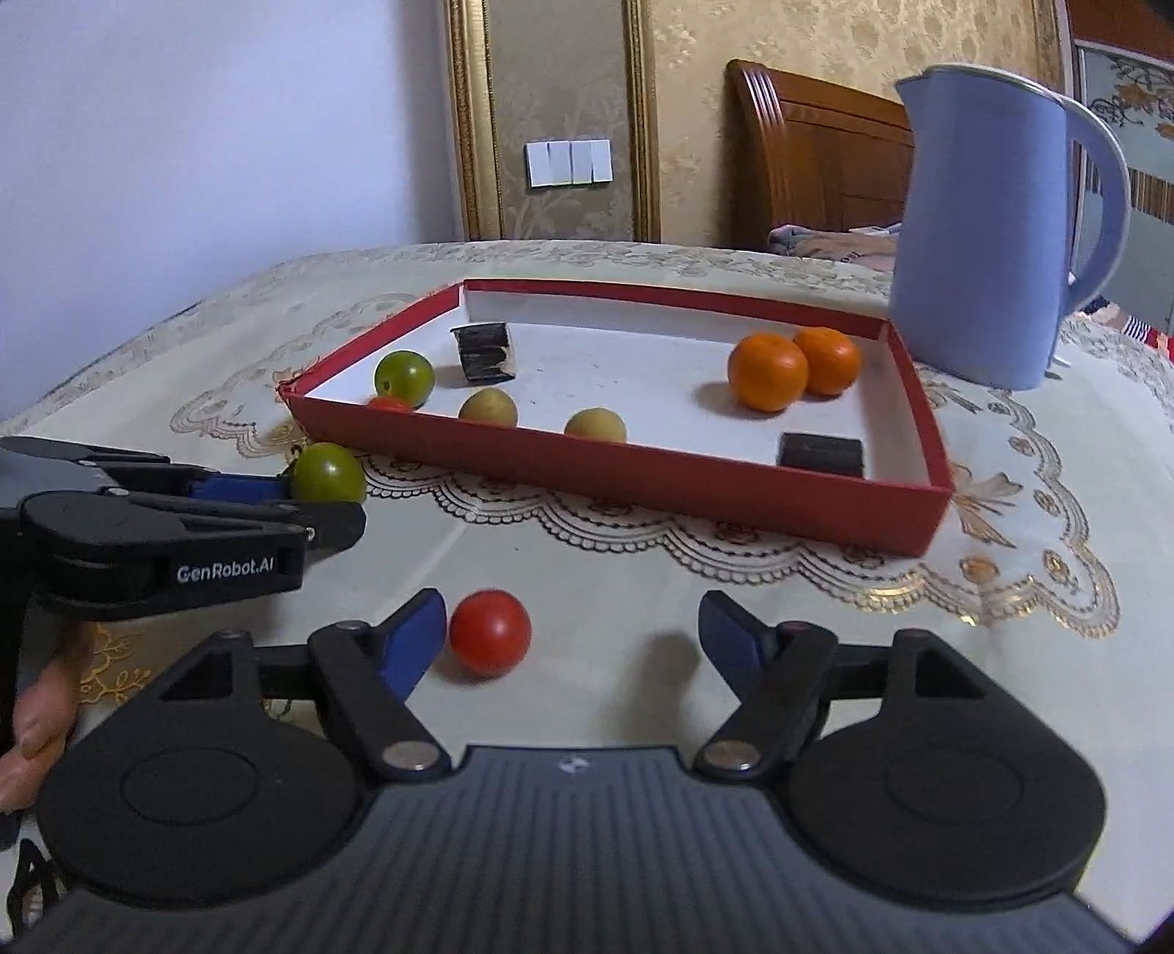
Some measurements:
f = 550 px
<question>Of the blue jug at 980,299 and the yellowish fruit at 596,422, which sits deeper in the scene? Answer in JSON.</question>
<answer>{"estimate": "blue jug"}</answer>
<question>Is the small red tomato at 491,624's width bigger than 0.05 m? Answer in JSON.</question>
<answer>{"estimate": false}</answer>
<question>Say how far the small red tomato at 491,624 is from the blue jug at 980,299. [metres] Answer in JSON.</question>
<answer>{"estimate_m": 0.378}</answer>
